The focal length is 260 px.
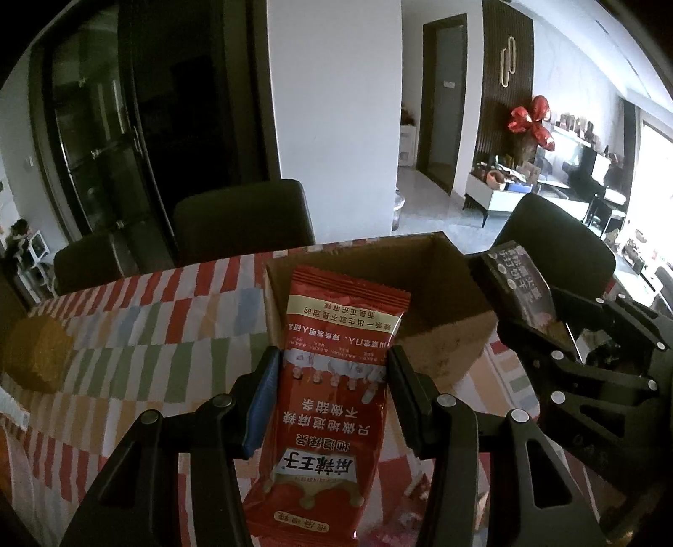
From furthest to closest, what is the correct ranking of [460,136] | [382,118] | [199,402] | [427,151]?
[427,151] > [460,136] > [382,118] > [199,402]

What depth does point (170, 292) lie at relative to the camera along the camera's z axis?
47.4 centimetres

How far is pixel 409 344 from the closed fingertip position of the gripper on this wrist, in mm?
99

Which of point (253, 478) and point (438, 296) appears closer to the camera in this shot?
point (253, 478)

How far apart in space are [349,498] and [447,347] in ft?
0.599

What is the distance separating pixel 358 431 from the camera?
96 mm

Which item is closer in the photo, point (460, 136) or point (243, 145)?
point (243, 145)

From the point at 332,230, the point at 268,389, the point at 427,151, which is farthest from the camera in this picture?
the point at 427,151

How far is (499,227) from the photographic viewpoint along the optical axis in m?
2.073

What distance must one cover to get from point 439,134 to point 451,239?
1.708 metres

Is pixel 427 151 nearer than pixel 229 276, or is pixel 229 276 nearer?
pixel 229 276

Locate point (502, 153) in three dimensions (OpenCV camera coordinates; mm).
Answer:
(1662, -1306, 1893)

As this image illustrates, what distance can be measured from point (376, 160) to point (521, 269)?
1235mm

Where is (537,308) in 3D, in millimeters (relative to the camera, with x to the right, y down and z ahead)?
(128, 14, 125)

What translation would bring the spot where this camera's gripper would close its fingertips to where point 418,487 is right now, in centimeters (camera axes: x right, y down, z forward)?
(9.6, 19.2, 8.5)

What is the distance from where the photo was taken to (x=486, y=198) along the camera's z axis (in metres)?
1.859

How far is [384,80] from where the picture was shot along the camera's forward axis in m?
0.903

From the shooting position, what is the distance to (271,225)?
63.0 cm

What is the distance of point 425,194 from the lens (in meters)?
2.546

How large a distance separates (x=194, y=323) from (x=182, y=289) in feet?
0.364

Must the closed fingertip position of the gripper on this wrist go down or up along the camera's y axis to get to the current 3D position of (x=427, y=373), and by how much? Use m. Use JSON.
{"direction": "down", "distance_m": 0.060}

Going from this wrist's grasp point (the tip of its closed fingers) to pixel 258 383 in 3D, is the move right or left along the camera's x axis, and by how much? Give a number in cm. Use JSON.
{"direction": "left", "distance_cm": 2.7}

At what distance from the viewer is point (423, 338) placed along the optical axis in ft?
0.672

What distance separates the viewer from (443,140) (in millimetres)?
2560

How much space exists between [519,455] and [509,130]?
9.102ft

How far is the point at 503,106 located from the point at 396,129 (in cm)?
157.7

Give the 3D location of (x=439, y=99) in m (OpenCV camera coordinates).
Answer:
(1.293, -2.276, 2.351)
